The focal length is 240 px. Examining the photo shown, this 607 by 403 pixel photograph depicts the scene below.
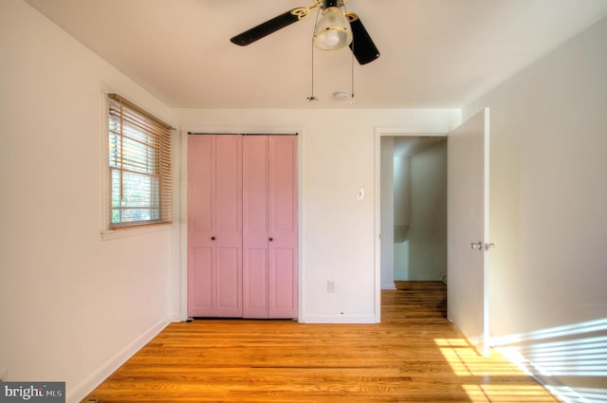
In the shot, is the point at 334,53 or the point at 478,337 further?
the point at 478,337

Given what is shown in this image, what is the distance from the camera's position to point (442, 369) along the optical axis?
6.08ft

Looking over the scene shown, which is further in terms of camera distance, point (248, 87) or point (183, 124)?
point (183, 124)

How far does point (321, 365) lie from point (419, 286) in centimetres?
250

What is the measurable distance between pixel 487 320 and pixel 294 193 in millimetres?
2052

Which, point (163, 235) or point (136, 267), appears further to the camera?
point (163, 235)

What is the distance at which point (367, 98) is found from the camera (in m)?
2.37

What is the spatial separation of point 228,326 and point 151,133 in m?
2.10

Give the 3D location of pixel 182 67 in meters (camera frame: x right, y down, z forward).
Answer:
(-0.94, -1.04, 1.85)

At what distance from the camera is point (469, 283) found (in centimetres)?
216

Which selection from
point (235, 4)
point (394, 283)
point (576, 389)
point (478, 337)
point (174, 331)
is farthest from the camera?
point (394, 283)

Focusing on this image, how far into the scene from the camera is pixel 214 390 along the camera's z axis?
1649mm

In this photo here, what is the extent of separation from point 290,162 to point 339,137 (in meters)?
0.61

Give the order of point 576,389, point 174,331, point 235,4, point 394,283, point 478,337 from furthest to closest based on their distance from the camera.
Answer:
point 394,283 > point 174,331 > point 478,337 > point 576,389 > point 235,4

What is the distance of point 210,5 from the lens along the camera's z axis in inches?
49.4

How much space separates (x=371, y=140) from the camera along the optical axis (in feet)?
8.66

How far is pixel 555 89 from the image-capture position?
1.60m

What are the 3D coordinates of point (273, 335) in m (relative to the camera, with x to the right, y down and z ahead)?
(-0.30, 1.32, 2.35)

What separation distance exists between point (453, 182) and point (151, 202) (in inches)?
121

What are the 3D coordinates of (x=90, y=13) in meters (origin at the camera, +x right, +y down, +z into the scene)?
(-1.19, -1.05, 1.33)

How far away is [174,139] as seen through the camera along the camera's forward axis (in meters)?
2.66

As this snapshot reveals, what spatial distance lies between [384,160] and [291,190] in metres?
1.76

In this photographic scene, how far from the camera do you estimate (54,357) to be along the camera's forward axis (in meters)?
1.41
